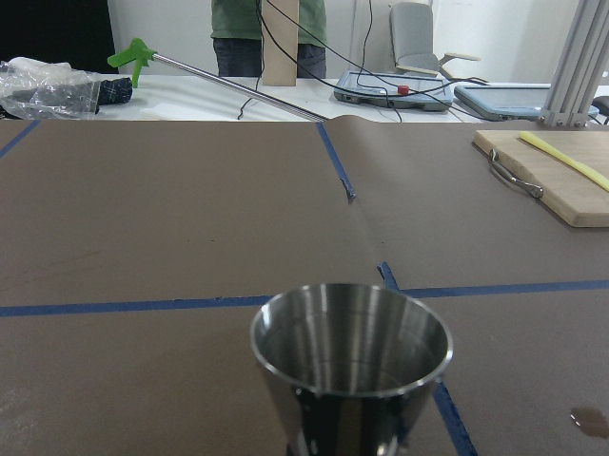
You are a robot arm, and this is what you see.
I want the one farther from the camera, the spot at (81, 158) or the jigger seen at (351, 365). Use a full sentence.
When the spot at (81, 158) and the jigger seen at (351, 365) are compared by camera distance, the farther is the spot at (81, 158).

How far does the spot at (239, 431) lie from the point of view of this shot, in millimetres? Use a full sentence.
The estimated depth of the spot at (239, 431) from the camera is 243 millimeters.

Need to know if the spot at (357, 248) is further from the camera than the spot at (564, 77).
no

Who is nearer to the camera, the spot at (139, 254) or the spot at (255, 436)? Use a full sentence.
Measured from the camera, the closer of the spot at (139, 254) and the spot at (255, 436) is the spot at (255, 436).

